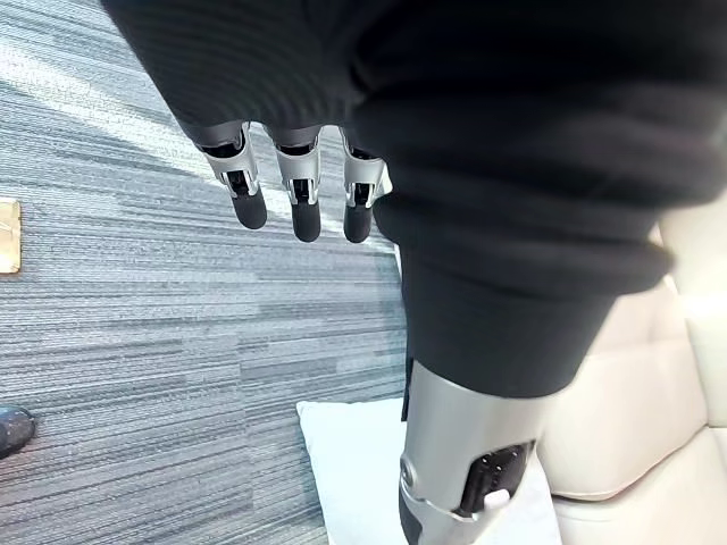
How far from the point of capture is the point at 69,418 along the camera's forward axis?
44.6 centimetres

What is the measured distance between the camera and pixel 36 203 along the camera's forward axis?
48.0 cm

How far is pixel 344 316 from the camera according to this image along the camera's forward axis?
2.255 feet

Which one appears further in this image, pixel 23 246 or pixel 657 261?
pixel 23 246

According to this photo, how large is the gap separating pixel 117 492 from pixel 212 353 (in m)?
0.207

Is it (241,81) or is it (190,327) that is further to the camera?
(190,327)

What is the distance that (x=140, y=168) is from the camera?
1.833 ft

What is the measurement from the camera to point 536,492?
20.48 inches

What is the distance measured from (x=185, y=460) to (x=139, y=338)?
18.9 cm

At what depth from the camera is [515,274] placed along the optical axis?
50mm

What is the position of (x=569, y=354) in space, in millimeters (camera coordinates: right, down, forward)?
(32, 12, 56)

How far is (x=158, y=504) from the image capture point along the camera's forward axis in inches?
18.57

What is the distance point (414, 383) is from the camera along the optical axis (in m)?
0.070

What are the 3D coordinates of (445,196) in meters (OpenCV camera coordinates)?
(0.011, -0.013, 0.053)

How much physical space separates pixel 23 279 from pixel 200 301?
0.703 ft

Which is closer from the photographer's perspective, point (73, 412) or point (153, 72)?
point (153, 72)

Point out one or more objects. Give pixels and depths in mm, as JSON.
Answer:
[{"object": "small brass floor plate", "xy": [8, 235], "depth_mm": 455}, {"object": "white cushion", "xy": [351, 466], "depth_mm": 601}]

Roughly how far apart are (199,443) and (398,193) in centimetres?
58.0
